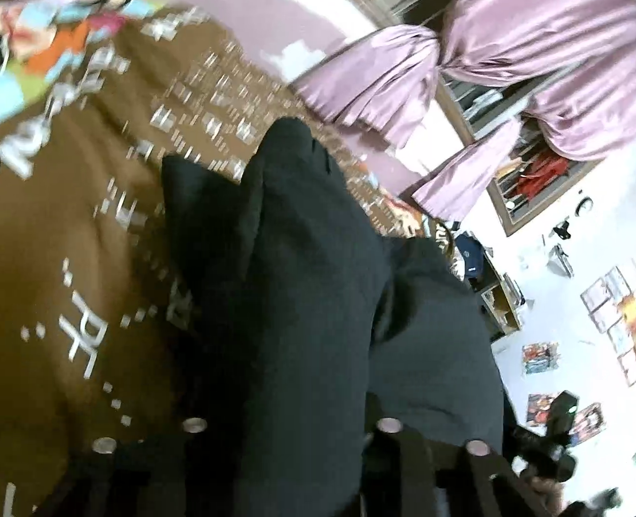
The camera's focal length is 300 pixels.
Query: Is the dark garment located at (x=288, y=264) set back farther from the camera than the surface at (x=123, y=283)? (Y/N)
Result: N
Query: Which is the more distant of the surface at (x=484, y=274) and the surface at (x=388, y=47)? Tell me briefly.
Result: It's the surface at (x=484, y=274).
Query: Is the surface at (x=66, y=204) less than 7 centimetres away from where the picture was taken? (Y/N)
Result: N
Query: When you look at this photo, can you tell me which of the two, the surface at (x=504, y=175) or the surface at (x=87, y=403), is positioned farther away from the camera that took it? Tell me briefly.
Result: The surface at (x=504, y=175) lies farther out.
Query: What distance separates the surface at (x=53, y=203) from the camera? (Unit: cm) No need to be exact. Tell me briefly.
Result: The depth is 14 centimetres.
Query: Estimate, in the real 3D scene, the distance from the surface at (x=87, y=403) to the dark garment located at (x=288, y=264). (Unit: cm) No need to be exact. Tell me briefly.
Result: It's about 11 centimetres.
